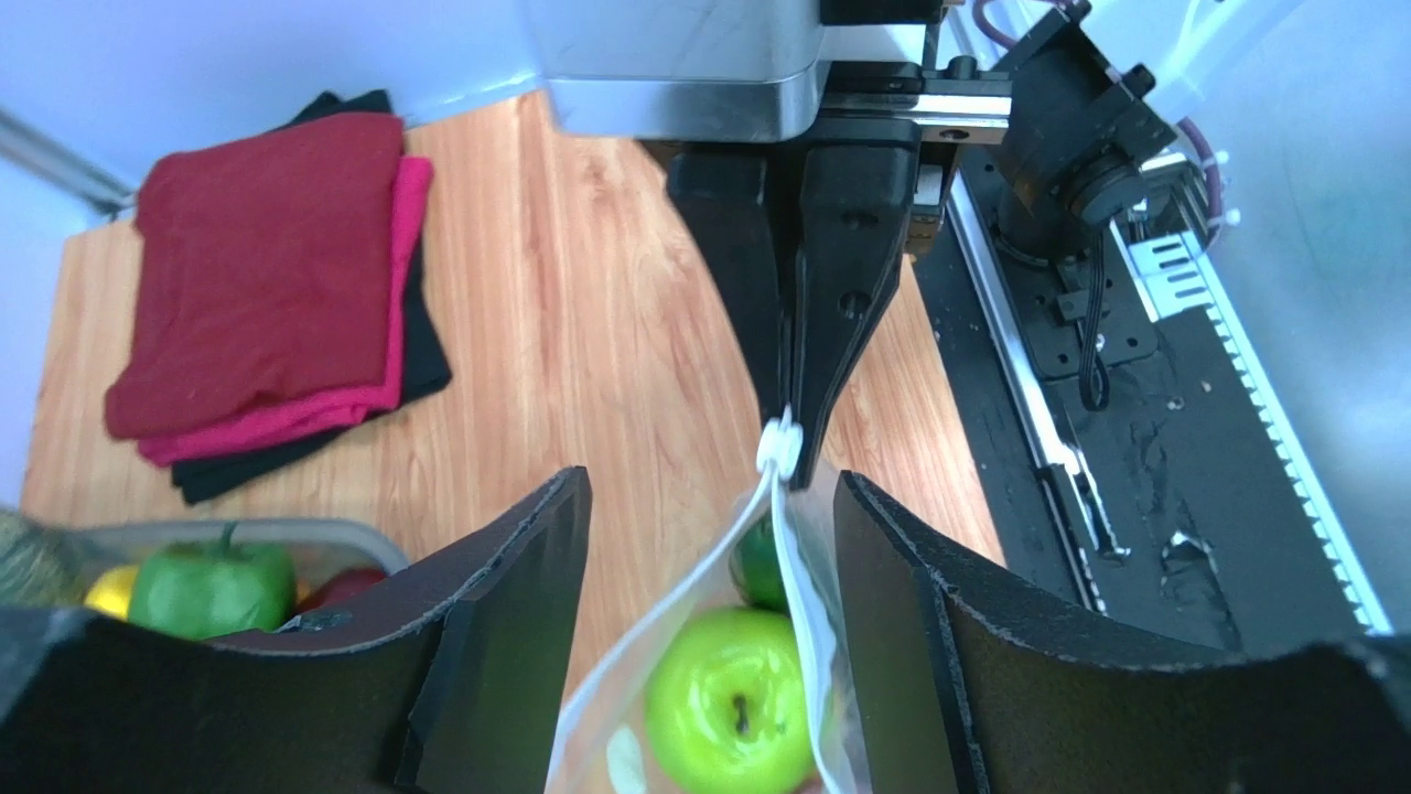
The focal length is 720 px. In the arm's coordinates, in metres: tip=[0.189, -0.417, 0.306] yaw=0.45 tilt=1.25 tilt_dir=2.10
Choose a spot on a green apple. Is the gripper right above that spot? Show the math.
Green apple: at (728, 712)
Going straight down, the gripper lands at: (763, 547)
Error right in the picture ≈ -0.029 m
Error up in the picture ≈ -0.049 m
Picture right, in the arm's axes = (cos(yaw), sin(yaw)) = (cos(0.45), sin(0.45)) = (0.900, 0.435)
Picture up, in the arm's axes = (-sin(yaw), cos(yaw)) = (-0.435, 0.900)
Move = error right × picture right + error up × picture up = -0.029 × (0.900, 0.435) + (-0.049) × (-0.435, 0.900) = (-0.005, -0.057) m
Goal = tip + move = (0.189, -0.417) + (-0.005, -0.057) = (0.184, -0.474) m
Distance to move = √((-0.005)² + (-0.057)²) = 0.057 m
Lined up (within 0.02 m)? 0.057 ≥ 0.02, so no
